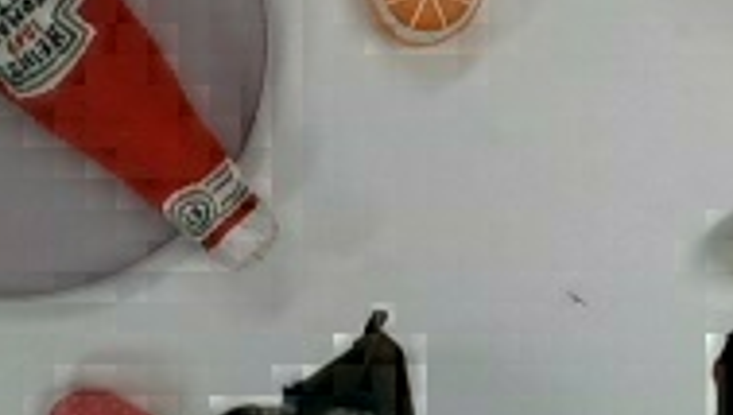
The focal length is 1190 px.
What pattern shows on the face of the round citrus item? Pale lines fanning out between segments
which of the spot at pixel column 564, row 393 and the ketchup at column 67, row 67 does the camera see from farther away The spot at pixel column 564, row 393
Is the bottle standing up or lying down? The bottle is lying down on its side.
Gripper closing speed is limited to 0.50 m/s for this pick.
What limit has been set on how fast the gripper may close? The gripper's closing speed is limited to 0.50 m/s.
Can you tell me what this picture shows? A red Heinz ketchup bottle lies on a round grey plate on a white surface, with an orange slice near the top and dark objects along the bottom edge.
